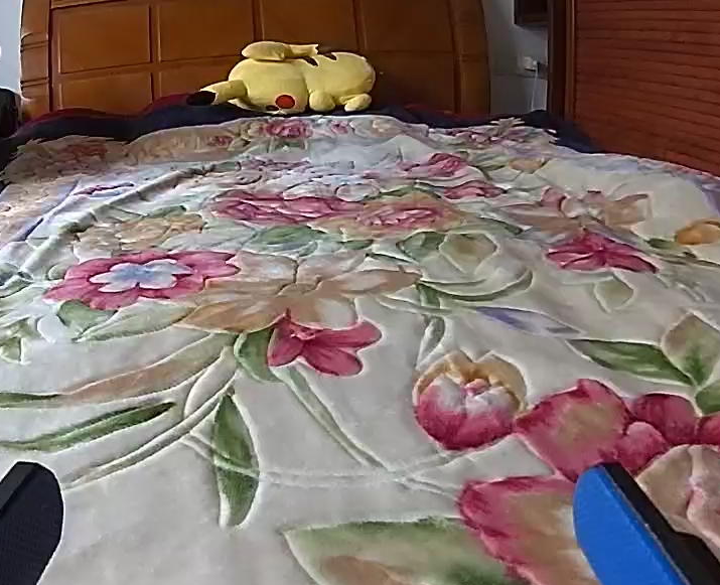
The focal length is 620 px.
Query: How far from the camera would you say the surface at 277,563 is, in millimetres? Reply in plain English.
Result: In camera coordinates, the surface at 277,563 has a depth of 281 millimetres.
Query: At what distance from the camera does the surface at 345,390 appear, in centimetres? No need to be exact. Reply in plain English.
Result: The surface at 345,390 appears at a camera distance of 44 centimetres.
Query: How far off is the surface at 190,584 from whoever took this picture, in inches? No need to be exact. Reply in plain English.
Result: The distance from the camera to the surface at 190,584 is 10 inches.
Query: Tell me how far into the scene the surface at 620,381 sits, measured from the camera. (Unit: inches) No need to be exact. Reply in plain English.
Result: The distance from the camera to the surface at 620,381 is 18 inches.
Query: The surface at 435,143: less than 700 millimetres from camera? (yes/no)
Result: no
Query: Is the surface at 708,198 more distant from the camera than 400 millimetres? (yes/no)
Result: yes
